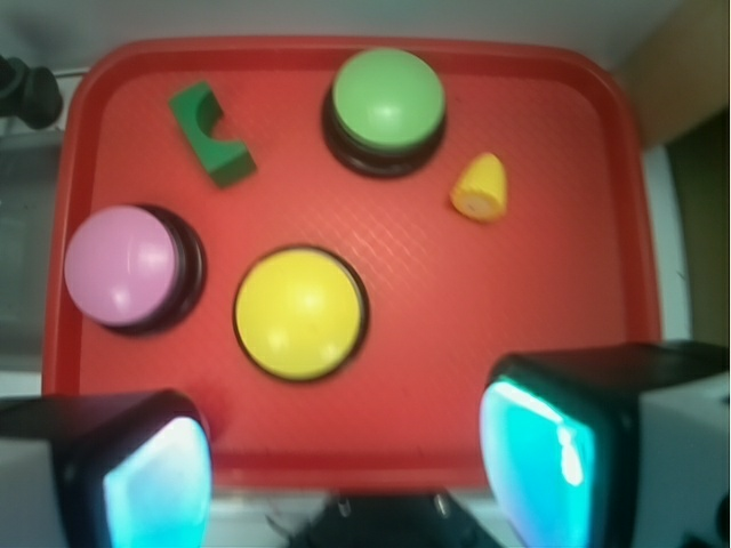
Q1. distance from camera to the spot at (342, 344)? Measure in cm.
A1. Somewhere near 23.2 cm.

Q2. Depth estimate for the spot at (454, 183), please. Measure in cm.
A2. It's 27.1 cm away.

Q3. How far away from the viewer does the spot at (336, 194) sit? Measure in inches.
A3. Roughly 10.5 in.

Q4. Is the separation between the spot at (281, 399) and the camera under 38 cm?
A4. yes

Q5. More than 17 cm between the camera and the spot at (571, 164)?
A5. yes

